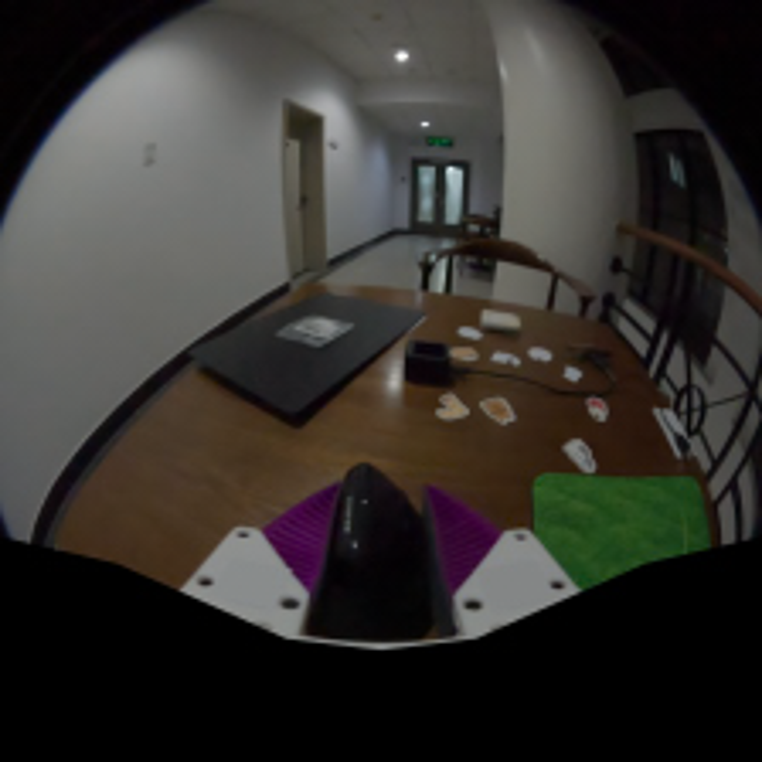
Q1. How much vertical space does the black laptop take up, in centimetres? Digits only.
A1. 1.8

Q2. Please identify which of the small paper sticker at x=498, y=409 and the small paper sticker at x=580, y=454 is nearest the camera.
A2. small paper sticker at x=580, y=454

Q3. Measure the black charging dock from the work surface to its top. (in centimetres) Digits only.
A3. 3.2

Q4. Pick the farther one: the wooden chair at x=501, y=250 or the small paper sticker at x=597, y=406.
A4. wooden chair

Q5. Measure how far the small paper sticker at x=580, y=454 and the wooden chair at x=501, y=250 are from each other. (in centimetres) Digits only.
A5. 108.0

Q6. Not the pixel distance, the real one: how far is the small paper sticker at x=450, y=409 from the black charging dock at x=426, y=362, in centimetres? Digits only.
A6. 6.0

